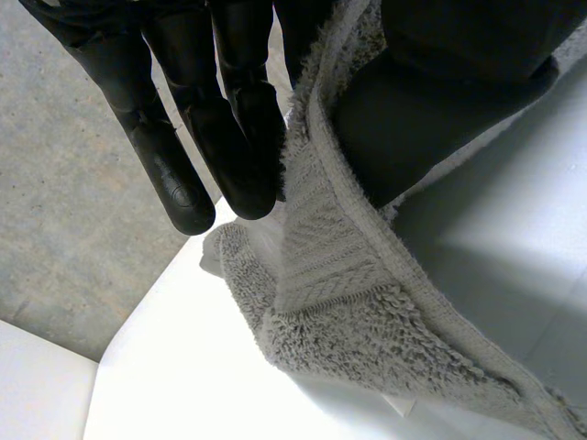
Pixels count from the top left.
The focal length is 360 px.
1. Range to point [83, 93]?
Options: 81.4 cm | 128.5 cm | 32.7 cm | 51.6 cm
51.6 cm
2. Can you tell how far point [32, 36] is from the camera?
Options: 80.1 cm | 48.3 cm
48.3 cm
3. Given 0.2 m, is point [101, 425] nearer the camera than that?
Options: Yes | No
No
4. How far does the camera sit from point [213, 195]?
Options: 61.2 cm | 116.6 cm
61.2 cm
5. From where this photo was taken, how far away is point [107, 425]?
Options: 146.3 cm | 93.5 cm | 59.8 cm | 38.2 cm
38.2 cm
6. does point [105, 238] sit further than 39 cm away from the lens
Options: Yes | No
Yes
